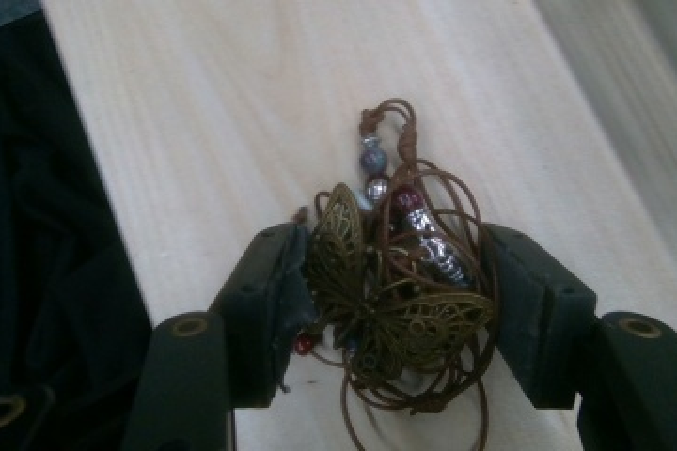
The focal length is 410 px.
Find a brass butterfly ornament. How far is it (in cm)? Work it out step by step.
Location: (401, 267)
Edges: (303, 266), (496, 285)
Apparent size = sqrt((496 - 303)^2 + (285 - 266)^2) = 194 px
Actual size: about 4.2 cm
Depth = focal length * actual size / apparent size = 410 * 4.2 / 194 = 8.9 cm
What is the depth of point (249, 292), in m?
0.07
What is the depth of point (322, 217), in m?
0.09
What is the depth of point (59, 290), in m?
0.19
